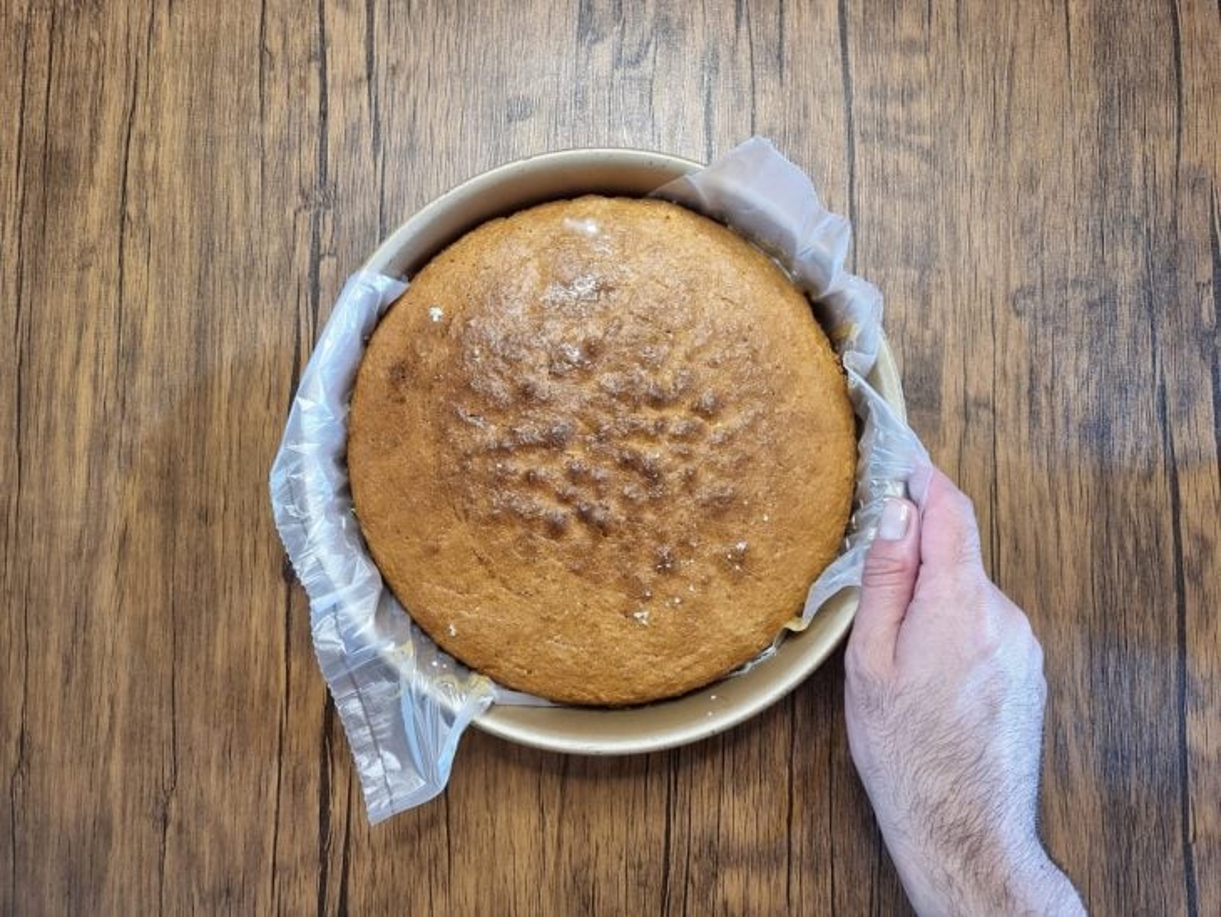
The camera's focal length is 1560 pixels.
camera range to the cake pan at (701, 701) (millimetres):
682
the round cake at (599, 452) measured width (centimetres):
21.3
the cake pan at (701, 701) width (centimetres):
26.2
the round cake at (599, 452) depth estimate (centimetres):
64.6
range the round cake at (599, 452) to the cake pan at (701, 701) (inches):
4.9
